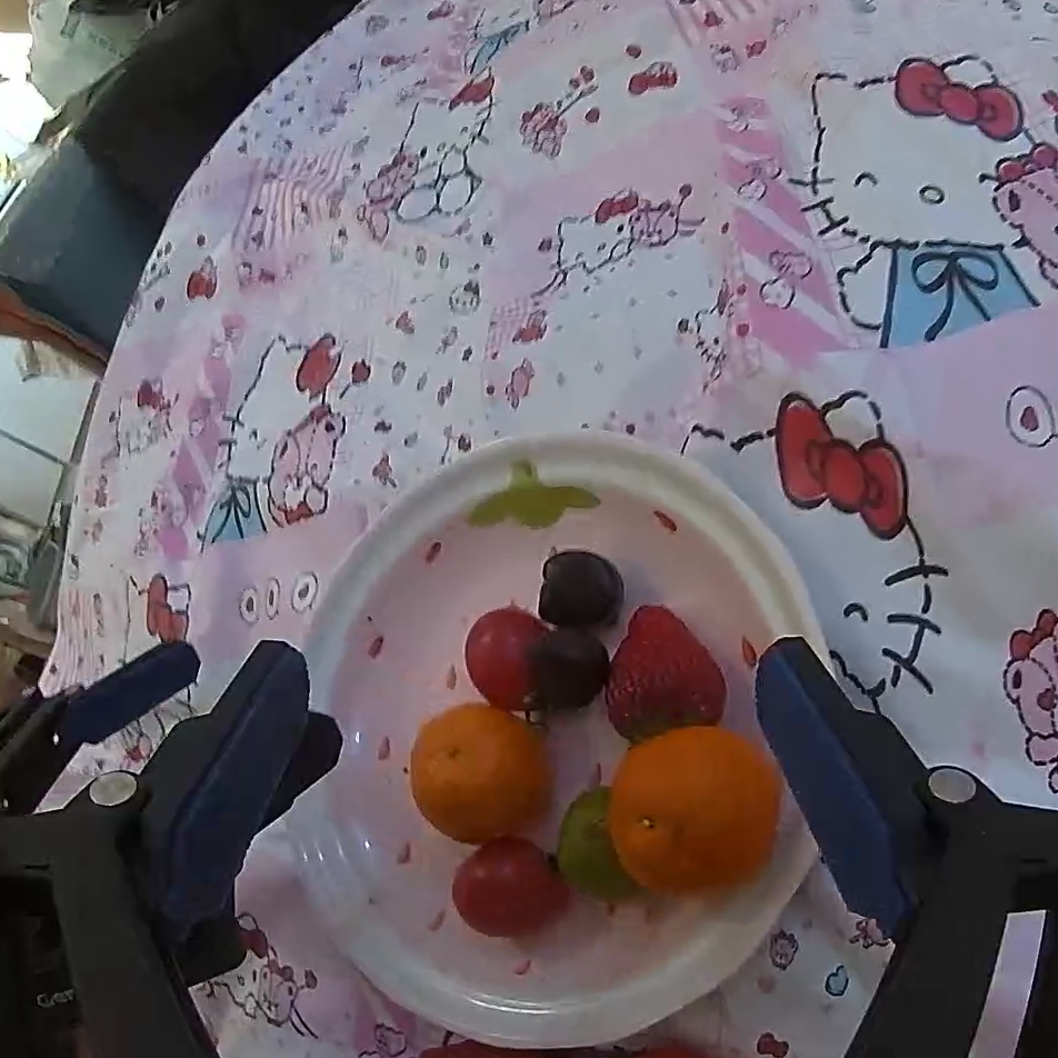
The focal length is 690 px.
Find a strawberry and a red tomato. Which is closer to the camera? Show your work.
Strawberry: pixel (667, 682), depth ≈ 17.3 cm
Red tomato: pixel (500, 638), depth ≈ 21.2 cm
Compare the depths: 17.3 < 21.2
Answer: strawberry
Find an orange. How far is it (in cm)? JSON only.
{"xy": [691, 798], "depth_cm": 13.9}
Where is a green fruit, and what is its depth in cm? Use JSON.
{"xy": [592, 868], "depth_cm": 16.5}
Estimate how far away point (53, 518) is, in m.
2.06
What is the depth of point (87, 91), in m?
0.55
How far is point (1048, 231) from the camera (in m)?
0.16
